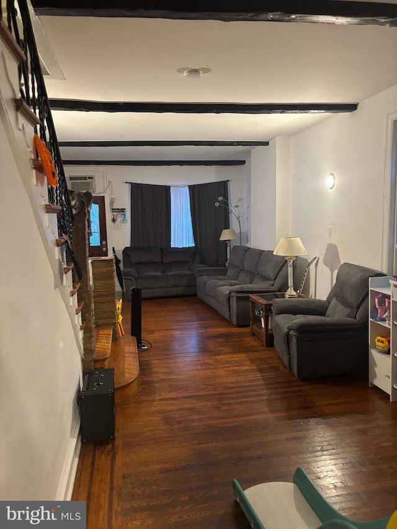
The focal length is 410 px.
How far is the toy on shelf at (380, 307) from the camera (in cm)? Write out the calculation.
Endpoints: (380, 293), (380, 322)
True span ≈ 23.2 cm
Span in the image = 322 − 293 = 29 px
Distance = focal length × true span ÷ span in the image = 410 × 23.2 ÷ 29 = 328.0 cm
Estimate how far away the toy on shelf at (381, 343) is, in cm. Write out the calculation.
Endpoints: (385, 334), (385, 353)
True span ≈ 15.2 cm
Span in the image = 353 − 334 = 19 px
Distance = focal length × true span ÷ span in the image = 410 × 15.2 ÷ 19 = 328.0 cm
